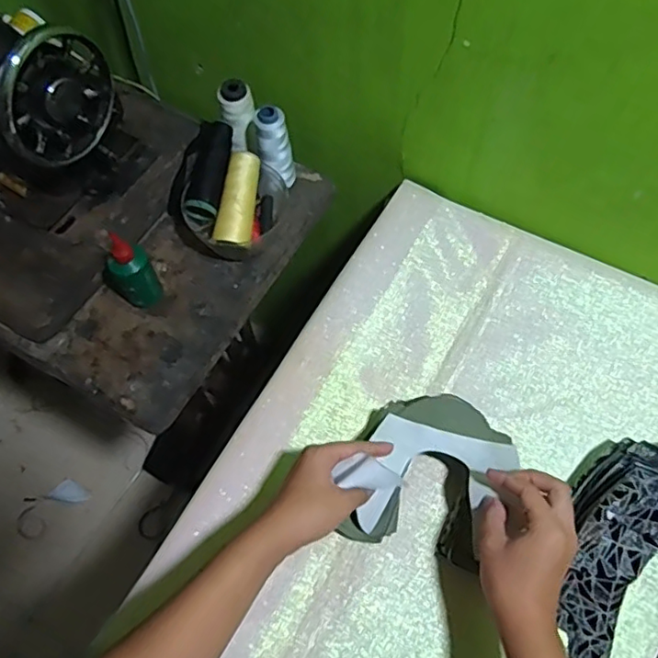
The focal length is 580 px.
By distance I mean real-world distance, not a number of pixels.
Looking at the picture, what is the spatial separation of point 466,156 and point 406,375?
261 millimetres

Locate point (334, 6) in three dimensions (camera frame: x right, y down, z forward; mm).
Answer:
(5, -332, 597)

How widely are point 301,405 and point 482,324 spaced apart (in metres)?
0.222

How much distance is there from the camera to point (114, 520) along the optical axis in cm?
130.8

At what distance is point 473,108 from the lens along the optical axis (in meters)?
0.606

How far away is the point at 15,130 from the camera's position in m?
0.567

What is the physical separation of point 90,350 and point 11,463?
2.921 ft

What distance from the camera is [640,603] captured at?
1.703ft

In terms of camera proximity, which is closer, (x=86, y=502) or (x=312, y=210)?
(x=312, y=210)

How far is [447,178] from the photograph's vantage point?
2.317ft

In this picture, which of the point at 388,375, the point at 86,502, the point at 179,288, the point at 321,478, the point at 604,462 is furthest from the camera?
the point at 86,502

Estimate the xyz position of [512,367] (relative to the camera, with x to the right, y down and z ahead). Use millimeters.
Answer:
(199, 41, 629)

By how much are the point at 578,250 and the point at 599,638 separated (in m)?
0.409

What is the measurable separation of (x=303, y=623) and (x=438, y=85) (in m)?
0.541

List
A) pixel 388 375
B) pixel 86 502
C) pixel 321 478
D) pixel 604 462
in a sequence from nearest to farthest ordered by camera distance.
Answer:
pixel 321 478
pixel 604 462
pixel 388 375
pixel 86 502

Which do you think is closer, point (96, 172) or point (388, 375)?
point (388, 375)

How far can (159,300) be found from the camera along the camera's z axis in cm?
67.8

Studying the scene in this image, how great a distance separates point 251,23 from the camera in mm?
676

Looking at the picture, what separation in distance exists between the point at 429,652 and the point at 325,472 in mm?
190

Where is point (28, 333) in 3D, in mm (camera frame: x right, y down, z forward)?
(-336, 5, 647)

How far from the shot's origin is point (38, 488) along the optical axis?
1320 millimetres

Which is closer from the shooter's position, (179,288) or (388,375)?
(388,375)

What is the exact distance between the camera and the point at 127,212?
2.337 feet
